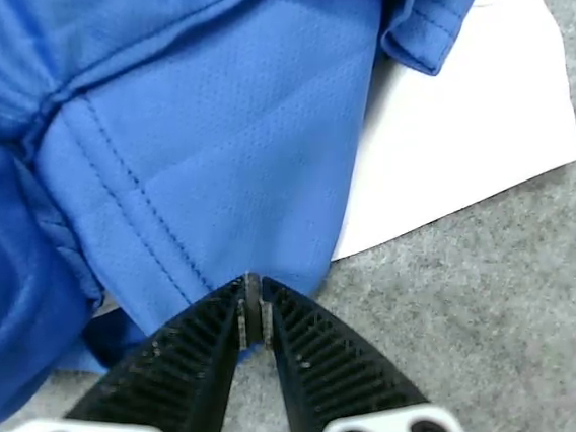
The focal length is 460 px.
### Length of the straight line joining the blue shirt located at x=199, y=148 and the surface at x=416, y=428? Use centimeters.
6.9 centimetres.

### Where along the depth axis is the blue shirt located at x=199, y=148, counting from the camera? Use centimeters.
10.3 centimetres.

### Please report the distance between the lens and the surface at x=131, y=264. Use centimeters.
10.4 centimetres.

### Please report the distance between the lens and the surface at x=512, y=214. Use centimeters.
15.0 centimetres.

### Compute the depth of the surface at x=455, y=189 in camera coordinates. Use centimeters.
14.5 centimetres.

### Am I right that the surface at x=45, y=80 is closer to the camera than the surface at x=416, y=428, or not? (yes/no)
No.

